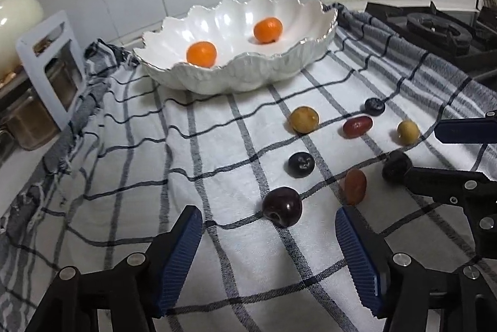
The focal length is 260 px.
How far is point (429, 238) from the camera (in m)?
0.15
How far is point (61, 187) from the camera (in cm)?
22.3
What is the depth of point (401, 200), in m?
0.18
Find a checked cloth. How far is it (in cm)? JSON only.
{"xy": [138, 161], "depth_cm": 24.3}
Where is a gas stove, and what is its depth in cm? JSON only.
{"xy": [437, 32], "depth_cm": 29.6}
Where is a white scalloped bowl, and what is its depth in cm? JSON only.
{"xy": [229, 83], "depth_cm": 25.8}
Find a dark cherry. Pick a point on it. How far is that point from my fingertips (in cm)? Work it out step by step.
Where the fingertips would meet: at (267, 209), depth ≈ 13.1 cm
Dark cherry: at (282, 206), depth ≈ 16.9 cm
Forward = object depth - fingertip depth = 16.9 - 13.1 = 3.8 cm
Right of the fingertips ≈ 1.0 cm
Down from the fingertips ≈ 0.8 cm
Total distance = √(forward² + right² + down²) = √(3.8² + 1.0² + 0.8²) = 4.0 cm
